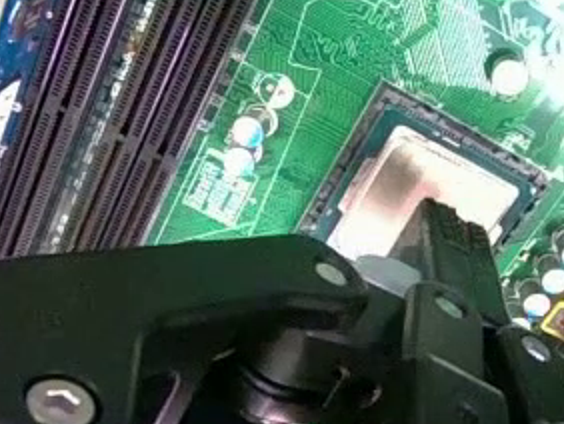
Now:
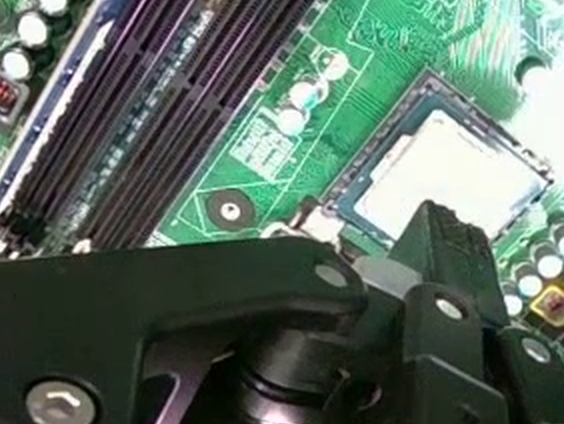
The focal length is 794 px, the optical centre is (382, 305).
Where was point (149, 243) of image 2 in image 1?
hidden
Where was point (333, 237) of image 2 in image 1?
hidden
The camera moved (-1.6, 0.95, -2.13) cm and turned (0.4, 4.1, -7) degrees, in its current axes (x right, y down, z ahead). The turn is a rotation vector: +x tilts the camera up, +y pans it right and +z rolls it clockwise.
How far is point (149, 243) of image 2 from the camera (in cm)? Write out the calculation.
In image 1: hidden, so can't triangulate
Estimated depth ≈ 20.5 cm
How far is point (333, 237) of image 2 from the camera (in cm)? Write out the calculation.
In image 1: hidden, so can't triangulate
Estimated depth ≈ 20.4 cm
